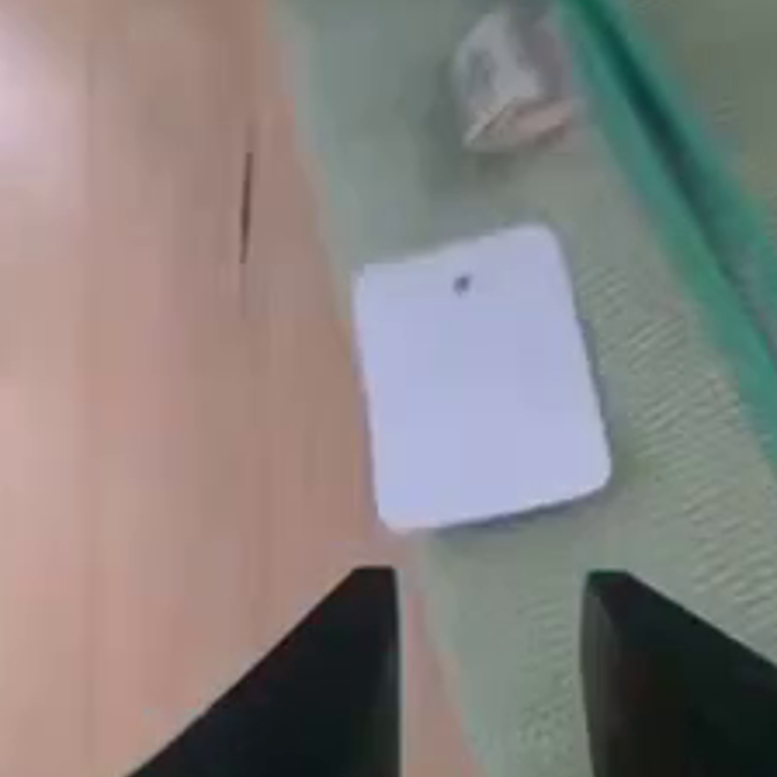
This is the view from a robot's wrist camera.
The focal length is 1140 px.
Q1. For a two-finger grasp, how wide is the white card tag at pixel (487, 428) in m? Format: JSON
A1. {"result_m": 0.040}

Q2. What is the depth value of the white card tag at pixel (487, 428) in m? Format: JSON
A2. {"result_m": 0.192}

